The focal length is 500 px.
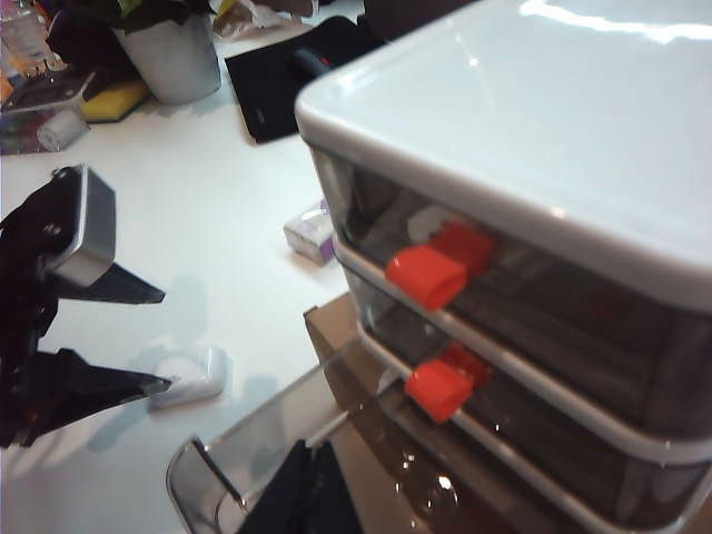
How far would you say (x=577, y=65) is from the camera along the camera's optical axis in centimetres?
13.6

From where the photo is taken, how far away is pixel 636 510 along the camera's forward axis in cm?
13.2

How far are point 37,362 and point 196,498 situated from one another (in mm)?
138

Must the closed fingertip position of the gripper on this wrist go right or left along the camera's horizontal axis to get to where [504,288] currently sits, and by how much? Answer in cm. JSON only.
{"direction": "right", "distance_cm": 4.3}

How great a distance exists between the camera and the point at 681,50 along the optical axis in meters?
0.13

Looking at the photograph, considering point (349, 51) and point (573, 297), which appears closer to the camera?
point (573, 297)

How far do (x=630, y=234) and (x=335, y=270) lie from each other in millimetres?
395

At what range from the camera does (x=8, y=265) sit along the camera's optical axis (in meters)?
0.24

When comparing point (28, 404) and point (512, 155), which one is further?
point (28, 404)

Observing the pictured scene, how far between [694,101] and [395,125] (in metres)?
0.07

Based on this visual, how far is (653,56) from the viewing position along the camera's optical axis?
132 mm

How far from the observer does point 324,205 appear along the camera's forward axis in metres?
0.51

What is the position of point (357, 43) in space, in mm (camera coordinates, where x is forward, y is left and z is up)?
(871, 8, 380)

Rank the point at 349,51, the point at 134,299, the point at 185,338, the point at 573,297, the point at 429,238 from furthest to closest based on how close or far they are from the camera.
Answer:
the point at 349,51
the point at 185,338
the point at 134,299
the point at 429,238
the point at 573,297

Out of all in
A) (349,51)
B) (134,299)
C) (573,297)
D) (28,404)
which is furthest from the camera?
(349,51)

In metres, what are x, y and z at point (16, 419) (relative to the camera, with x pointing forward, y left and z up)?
(0.264, 0.180, -0.081)

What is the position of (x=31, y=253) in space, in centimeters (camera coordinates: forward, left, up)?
(24.3, 15.8, 0.6)

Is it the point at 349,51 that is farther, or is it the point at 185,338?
the point at 349,51

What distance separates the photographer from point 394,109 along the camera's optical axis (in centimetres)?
13.6

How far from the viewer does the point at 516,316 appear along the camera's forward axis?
0.12 metres

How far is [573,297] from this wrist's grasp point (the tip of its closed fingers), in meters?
0.06

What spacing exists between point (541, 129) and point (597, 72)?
0.104 ft

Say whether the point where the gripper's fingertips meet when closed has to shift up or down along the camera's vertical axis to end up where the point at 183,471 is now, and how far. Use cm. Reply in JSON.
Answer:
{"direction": "down", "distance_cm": 4.6}

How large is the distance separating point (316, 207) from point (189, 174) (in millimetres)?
260

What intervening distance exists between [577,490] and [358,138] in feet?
0.39

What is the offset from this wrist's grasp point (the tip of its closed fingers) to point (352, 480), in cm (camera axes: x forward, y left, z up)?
(22.3, -0.2, -9.8)

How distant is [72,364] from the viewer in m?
0.30
